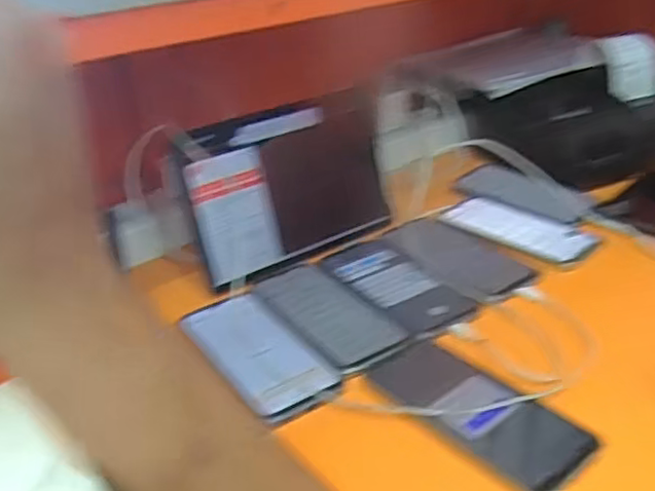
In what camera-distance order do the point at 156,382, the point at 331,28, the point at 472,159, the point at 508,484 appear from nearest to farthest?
the point at 156,382 → the point at 508,484 → the point at 472,159 → the point at 331,28

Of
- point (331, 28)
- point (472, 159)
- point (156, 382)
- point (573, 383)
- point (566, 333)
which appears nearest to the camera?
point (156, 382)

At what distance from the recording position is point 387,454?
476 mm

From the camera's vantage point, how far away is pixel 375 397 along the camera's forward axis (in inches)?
20.62

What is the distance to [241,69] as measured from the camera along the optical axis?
0.911 meters

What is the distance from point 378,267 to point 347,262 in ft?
0.117

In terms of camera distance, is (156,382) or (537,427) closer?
(156,382)

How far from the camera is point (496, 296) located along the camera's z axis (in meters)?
0.650

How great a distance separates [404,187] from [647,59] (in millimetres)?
430

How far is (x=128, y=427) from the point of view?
7.50 inches

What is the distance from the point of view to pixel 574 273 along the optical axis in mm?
672

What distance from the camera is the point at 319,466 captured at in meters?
0.465

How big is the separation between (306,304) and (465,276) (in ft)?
0.524

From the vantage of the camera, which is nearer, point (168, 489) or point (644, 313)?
point (168, 489)

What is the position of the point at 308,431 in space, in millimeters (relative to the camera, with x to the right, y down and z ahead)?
(-14, 137, 491)

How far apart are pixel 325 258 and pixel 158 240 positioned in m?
0.194

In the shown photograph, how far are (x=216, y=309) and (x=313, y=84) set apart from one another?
514 millimetres

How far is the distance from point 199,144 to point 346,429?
0.999ft

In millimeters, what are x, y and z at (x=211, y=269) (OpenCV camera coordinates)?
(-115, 24, 657)

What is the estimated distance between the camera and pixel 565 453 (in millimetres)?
469

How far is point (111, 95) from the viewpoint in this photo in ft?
2.444

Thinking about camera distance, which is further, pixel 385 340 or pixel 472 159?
pixel 472 159

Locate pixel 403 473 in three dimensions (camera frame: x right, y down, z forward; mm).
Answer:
(52, 157, 465)
